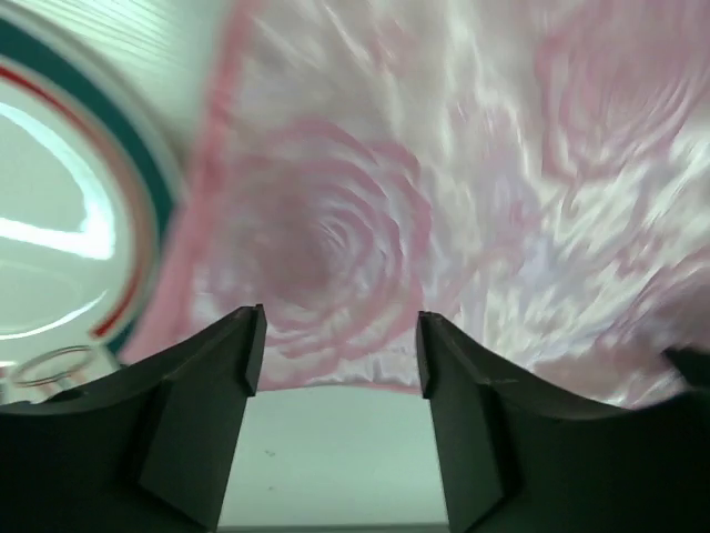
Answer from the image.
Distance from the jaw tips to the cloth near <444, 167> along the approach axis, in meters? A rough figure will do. Approx. 0.13 meters.
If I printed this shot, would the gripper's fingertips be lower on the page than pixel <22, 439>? No.
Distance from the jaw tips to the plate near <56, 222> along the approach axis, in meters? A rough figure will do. Approx. 0.07 meters.
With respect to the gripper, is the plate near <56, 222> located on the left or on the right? Left.
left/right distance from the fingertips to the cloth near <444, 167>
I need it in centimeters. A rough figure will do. Right 6 centimeters.
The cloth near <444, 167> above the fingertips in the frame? Yes.
